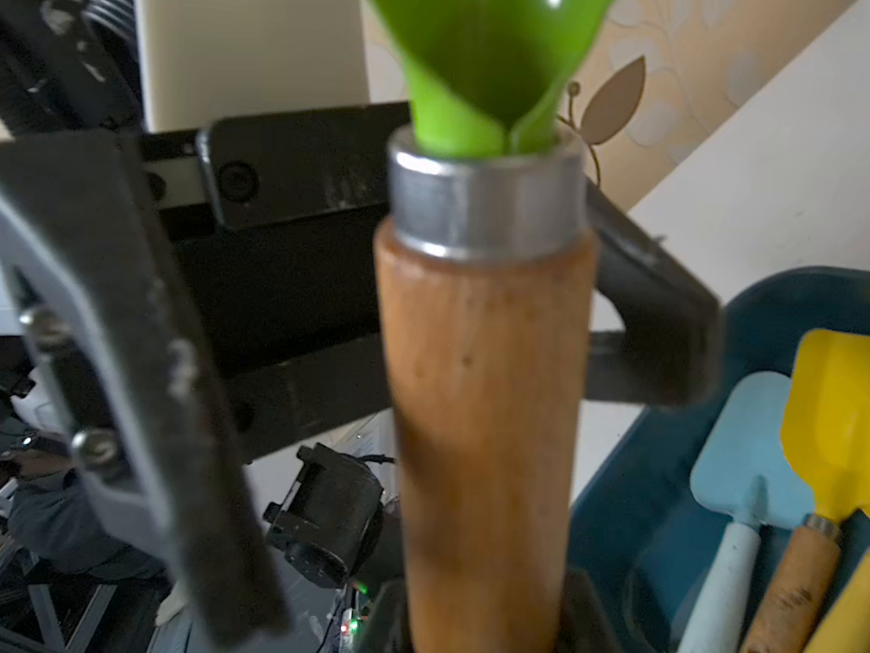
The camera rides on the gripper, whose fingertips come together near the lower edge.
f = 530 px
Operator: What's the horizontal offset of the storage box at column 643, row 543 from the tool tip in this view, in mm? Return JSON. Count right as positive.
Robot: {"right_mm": 107}
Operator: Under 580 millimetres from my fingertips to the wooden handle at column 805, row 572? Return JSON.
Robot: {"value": true}
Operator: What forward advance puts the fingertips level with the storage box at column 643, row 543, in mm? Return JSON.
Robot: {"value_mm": 180}
